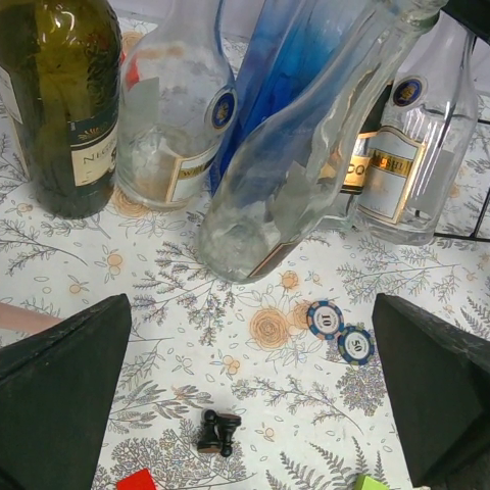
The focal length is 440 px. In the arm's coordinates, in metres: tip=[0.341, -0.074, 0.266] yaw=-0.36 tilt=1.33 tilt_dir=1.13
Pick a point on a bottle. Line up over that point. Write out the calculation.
Bottle: at (53, 38)
Going straight down, the gripper lands at: (161, 396)
Error right in the image ≈ -0.097 m
Error up in the image ≈ 0.158 m
Image right, in the arm's axes = (cos(yaw), sin(yaw)) = (cos(-0.36), sin(-0.36)) = (0.936, -0.352)
Image up, in the arm's axes = (-sin(yaw), cos(yaw)) = (0.352, 0.936)
Move = error right · image right + error up · image up = -0.097 · (0.936, -0.352) + 0.158 · (0.352, 0.936) = (-0.035, 0.182) m
Goal = tip + move = (0.341, -0.074) + (-0.035, 0.182) = (0.306, 0.108) m
Distance to move = √((-0.035)² + 0.182²) = 0.185 m
Lined up to begin with (within 0.02 m)? 0.185 ≥ 0.02, so no
